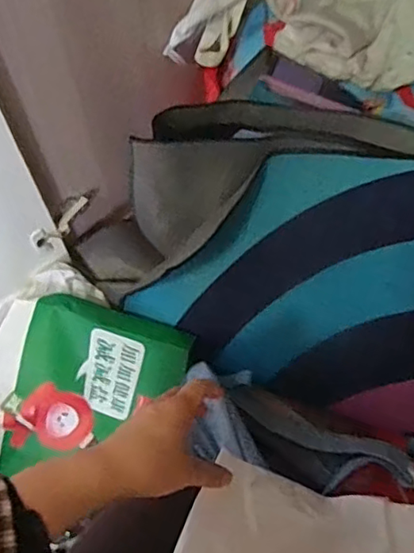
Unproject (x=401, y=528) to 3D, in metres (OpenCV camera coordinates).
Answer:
(0.170, 0.221, 0.507)

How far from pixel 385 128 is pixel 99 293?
0.509 metres

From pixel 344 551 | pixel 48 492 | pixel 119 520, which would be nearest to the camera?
pixel 48 492

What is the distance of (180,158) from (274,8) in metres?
0.292

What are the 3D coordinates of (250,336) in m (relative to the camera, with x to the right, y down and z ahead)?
(0.064, 0.089, 0.852)

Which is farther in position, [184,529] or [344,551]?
[344,551]

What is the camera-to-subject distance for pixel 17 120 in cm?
75.4

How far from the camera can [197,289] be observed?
2.853 ft

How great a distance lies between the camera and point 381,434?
868mm

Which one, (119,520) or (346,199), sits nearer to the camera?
(119,520)

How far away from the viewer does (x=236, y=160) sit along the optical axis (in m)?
0.783

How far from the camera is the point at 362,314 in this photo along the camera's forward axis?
0.800m

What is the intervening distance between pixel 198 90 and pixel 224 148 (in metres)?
0.206

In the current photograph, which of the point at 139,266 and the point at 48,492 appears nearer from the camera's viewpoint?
the point at 48,492

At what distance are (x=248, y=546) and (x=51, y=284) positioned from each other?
0.575 meters

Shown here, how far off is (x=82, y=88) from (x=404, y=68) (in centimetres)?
47.2

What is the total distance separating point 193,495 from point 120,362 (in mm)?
429

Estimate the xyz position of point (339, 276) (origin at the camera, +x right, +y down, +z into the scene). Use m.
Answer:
(0.185, 0.000, 0.810)

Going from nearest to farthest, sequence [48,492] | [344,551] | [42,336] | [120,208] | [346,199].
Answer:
[48,492], [344,551], [346,199], [42,336], [120,208]

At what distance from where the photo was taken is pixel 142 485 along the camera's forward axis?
39.5 cm

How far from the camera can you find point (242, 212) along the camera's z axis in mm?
817

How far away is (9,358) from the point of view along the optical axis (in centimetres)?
89.9

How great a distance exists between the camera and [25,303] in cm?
91.9
